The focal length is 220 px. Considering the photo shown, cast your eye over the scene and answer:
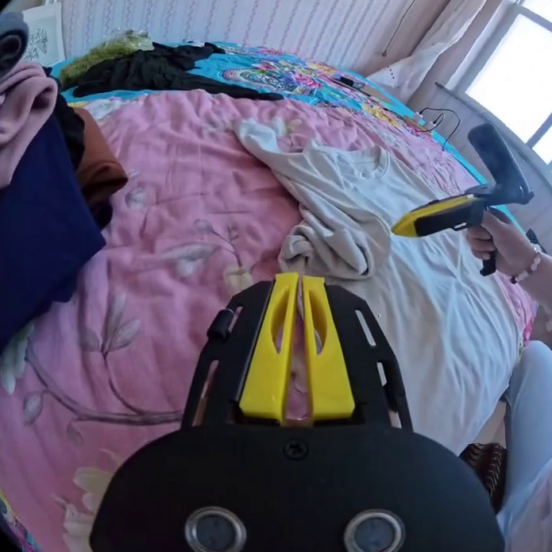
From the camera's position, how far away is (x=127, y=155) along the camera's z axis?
322 millimetres

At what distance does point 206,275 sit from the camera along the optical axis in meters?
0.263

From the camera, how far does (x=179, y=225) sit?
28.8 cm

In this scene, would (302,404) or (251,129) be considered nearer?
(302,404)

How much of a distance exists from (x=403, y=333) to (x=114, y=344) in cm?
35.8

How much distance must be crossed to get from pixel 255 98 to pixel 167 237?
58.8 cm

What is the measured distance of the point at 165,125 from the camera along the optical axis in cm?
38.3

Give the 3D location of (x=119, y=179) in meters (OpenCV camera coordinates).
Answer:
(-0.229, -0.134, 0.265)

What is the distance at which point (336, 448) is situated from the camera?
4.5 centimetres

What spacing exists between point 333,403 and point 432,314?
1.129 ft

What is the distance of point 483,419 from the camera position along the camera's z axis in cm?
24.8

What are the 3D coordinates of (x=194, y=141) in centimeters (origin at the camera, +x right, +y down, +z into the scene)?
(-16.3, -25.4, 37.5)

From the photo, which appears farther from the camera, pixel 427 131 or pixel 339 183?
pixel 427 131

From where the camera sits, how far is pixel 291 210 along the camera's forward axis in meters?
0.353

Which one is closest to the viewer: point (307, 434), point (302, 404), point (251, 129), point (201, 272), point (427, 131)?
point (307, 434)

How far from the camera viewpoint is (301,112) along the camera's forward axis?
56.1cm

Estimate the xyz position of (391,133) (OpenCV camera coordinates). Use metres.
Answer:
(0.477, -0.620, 0.761)

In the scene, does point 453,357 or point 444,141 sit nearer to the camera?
point 453,357

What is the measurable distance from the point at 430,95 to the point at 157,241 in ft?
9.295

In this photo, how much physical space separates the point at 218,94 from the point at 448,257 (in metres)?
0.761

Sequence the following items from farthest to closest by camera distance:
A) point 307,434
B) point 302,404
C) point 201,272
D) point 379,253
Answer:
point 379,253, point 201,272, point 302,404, point 307,434

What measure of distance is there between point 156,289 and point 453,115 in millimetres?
2724

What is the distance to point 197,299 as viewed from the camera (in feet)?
0.808
